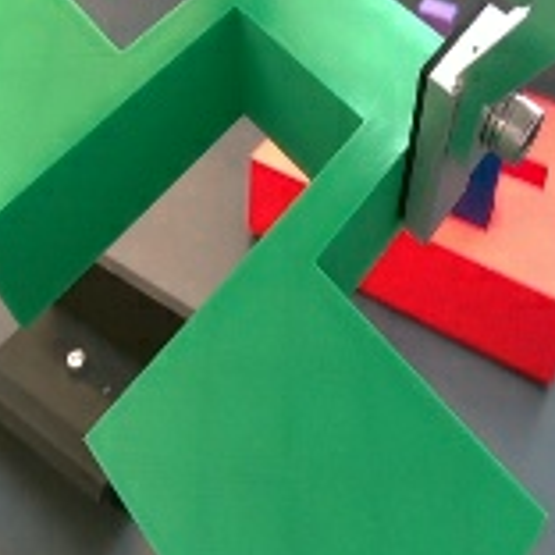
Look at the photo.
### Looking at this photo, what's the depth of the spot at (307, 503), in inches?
Somewhere near 3.8 inches.

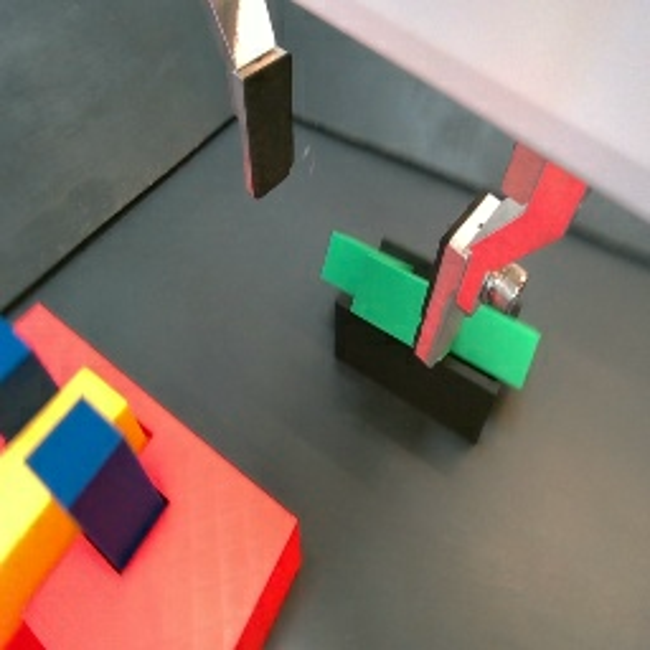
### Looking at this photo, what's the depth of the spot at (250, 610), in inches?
Somewhere near 7.3 inches.

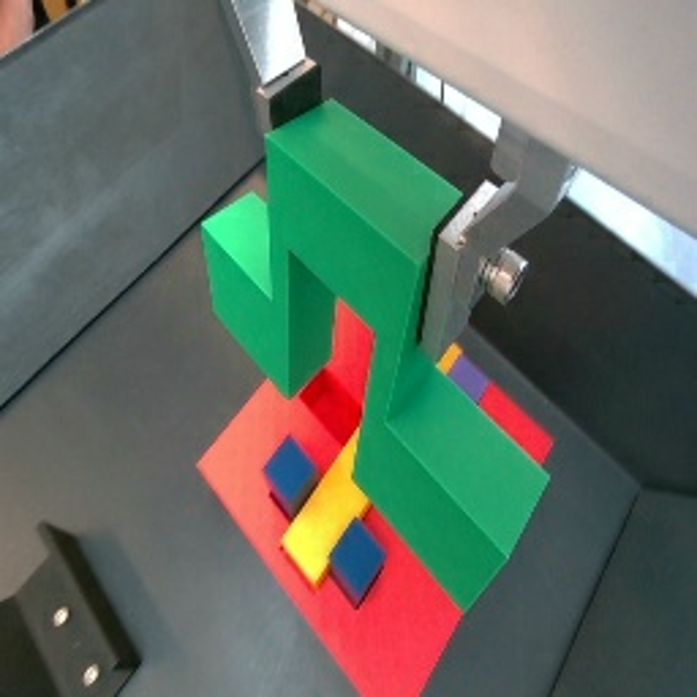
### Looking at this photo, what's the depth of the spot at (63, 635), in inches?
Somewhere near 14.7 inches.

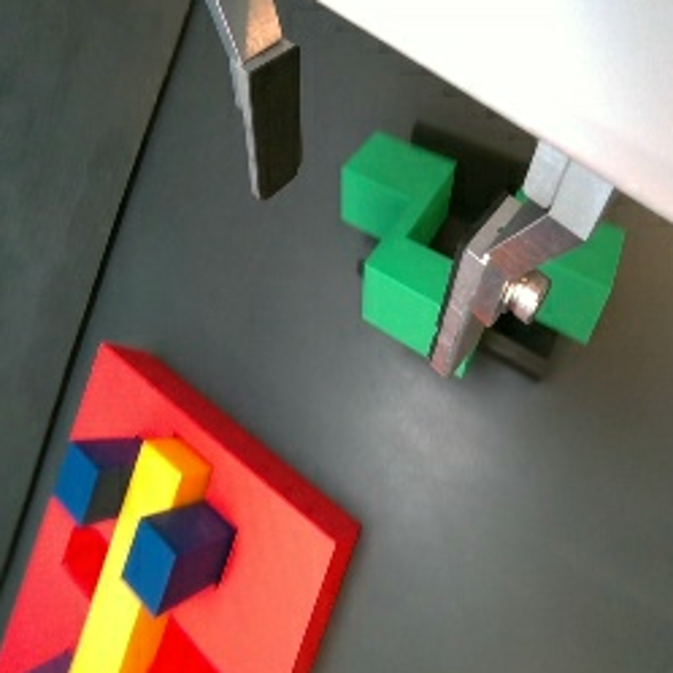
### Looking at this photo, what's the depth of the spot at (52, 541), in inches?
Somewhere near 13.2 inches.

